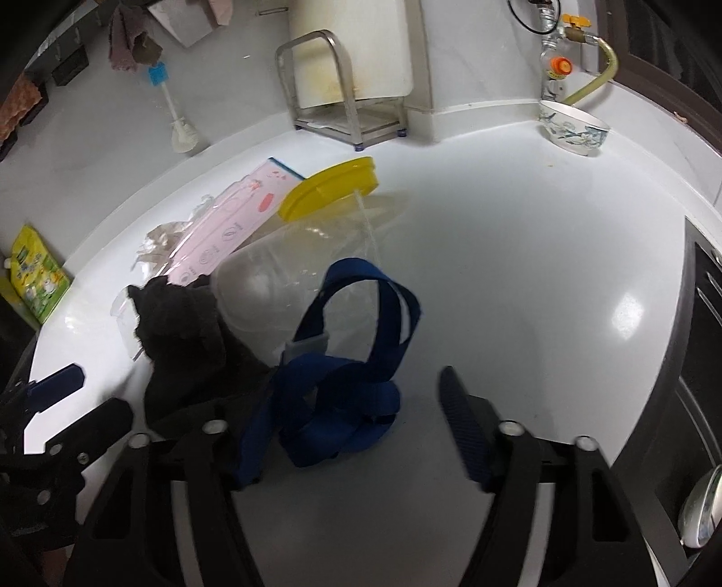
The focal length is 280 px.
Question: Could you estimate how far pixel 293,397 is from the camera (centimetres)?
Answer: Looks like 9.8 centimeters.

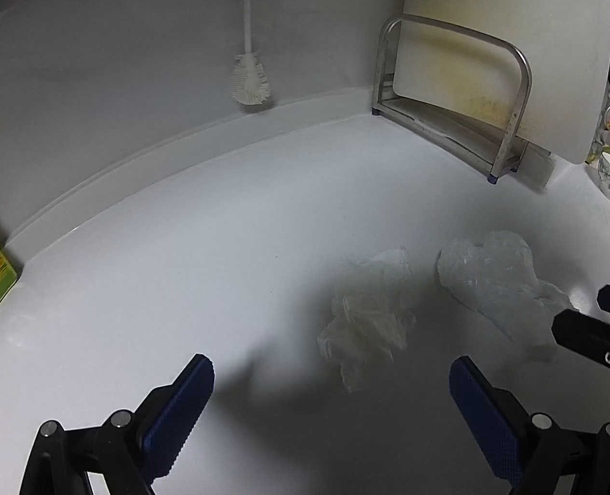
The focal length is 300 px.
Question: Could you estimate how far pixel 193,174 is from the camera (centimetres)?
Answer: Looks like 31.1 centimeters.

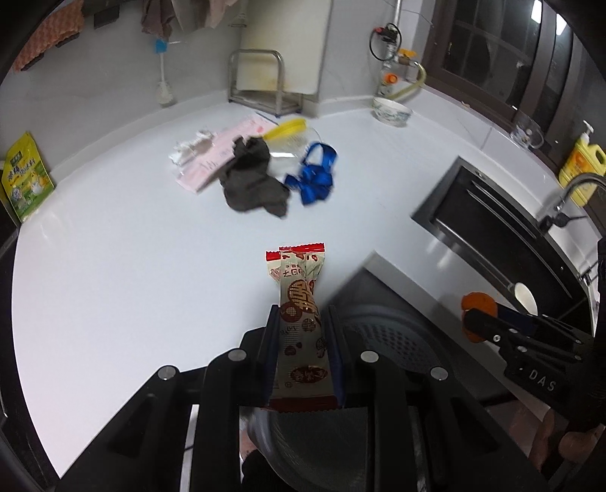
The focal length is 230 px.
Question: Could you estimate how far pixel 379,162 is from the camera (centimetres)?
Answer: Looks like 39.0 centimeters.

